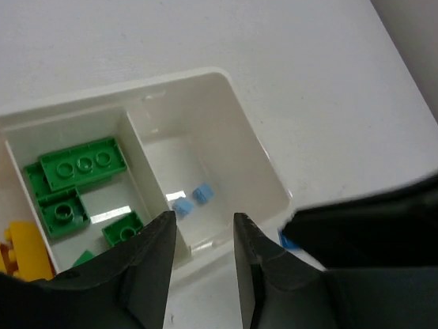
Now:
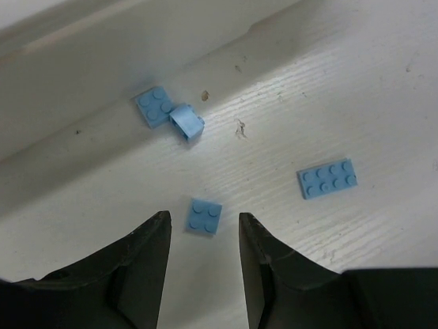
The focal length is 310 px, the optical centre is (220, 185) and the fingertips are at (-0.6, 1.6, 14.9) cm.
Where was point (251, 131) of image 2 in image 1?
[177, 320]
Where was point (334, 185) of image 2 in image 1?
out of view
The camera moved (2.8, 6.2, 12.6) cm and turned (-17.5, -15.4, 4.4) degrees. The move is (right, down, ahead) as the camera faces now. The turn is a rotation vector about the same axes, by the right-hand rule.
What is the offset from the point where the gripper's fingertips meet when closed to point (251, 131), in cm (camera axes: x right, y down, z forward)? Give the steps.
Same point in image 1: (177, 320)
Lens distortion: small
Corrected for the turn = (177, 320) rotated by (17.5, 15.4, -4.4) degrees = (268, 217)
Disparity in y = 217 − 131 = 86 px
Pixels from centre = 217 − 185 = 32 px
Depth = (focal length × move down − pixels from centre × move ahead) ÷ disparity = (310 × 6.2 − 32 × 12.6) ÷ 86 = (1922 − 403.2) ÷ 86 = 1518.8 ÷ 86 = 17.7 cm
Right of the camera = (x − centre x) × depth ÷ focal length = (251 − 220) × 17.7 ÷ 310 = 1.8 cm
Down from the camera = (y − centre y) × depth ÷ focal length = (131 − 185) × 17.7 ÷ 310 = -3.1 cm
Offset = (right, down, depth) − fingertips = (1.8, -3.1, 17.7) − (-0.6, 1.6, 14.9) = (2.4, -4.7, 2.8) cm
Would the fingertips close on that exact spot? no
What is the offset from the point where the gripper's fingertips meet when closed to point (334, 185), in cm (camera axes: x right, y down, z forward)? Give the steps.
Same point in image 1: out of view, so can't triangulate
Estimated depth ≈ 17.3 cm
Right of the camera = (x − centre x) × depth ÷ focal length = (334 − 220) × 17.3 ÷ 310 = 6.4 cm
Down from the camera = (y − centre y) × depth ÷ focal length = (185 − 185) × 17.3 ÷ 310 = 0.0 cm
Offset = (right, down, depth) − fingertips = (6.4, 0.0, 17.3) − (-0.6, 1.6, 14.9) = (7.0, -1.6, 2.4) cm
Would the fingertips close on that exact spot? no
